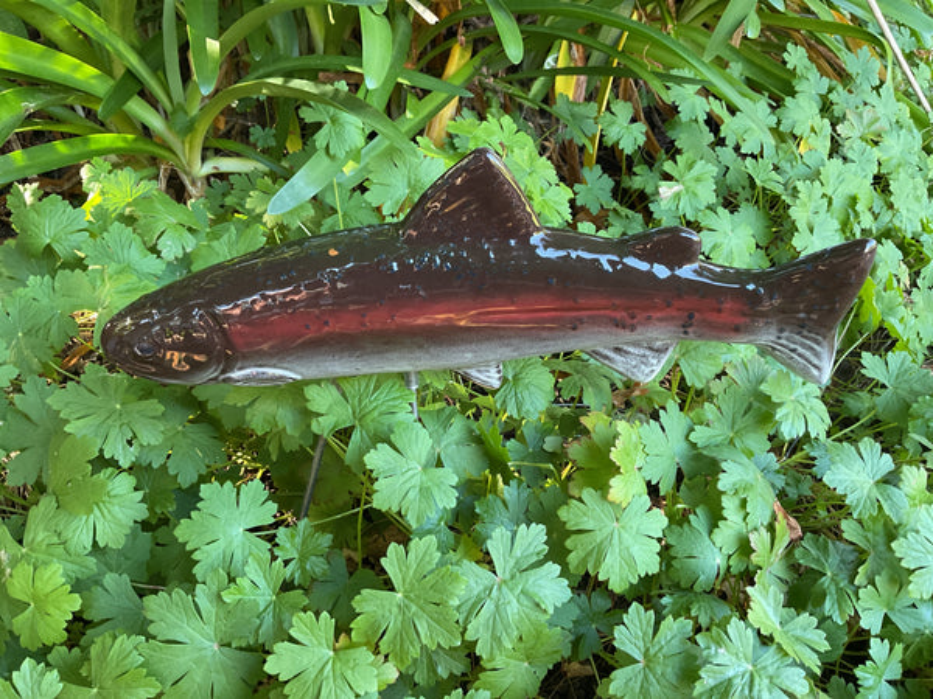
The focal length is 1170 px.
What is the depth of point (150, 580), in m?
0.731
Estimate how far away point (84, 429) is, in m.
0.674
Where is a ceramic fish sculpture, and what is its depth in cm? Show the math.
Pixel: (481, 299)
Edge pixels: (108, 323), (866, 274)
Size in pixels = sqrt((866 - 108)^2 + (323 - 274)^2) = 760 px
True size: about 40.8 cm
Distance = focal length * true size / size in pixels = 1170 * 40.8 / 760 = 62.8 cm
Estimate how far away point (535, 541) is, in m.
0.675
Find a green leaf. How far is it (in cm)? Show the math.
Pixel: (510, 591)
Edge pixels: (478, 651), (543, 527)
Size in pixels = sqrt((543 - 478)^2 + (651 - 527)^2) = 140 px
True size: about 8.0 cm
Distance = focal length * true size / size in pixels = 1170 * 8.0 / 140 = 66.9 cm
